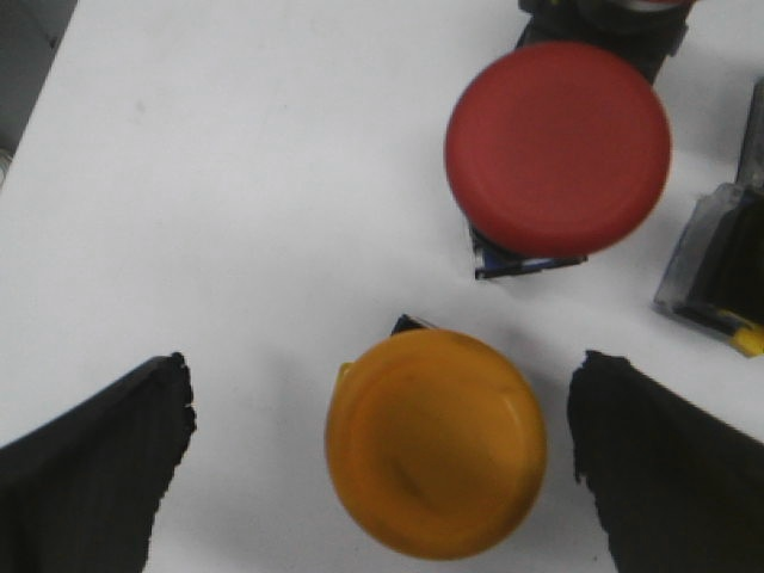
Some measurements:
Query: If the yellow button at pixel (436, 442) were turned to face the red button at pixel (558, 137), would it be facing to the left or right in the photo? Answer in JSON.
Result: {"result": "right"}
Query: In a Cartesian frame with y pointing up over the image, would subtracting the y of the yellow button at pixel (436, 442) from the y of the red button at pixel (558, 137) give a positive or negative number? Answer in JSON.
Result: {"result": "positive"}
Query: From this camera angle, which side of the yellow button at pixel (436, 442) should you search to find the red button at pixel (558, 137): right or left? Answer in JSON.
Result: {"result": "right"}
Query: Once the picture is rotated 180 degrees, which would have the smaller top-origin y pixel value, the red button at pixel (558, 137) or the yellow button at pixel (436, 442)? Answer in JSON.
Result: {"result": "the yellow button"}
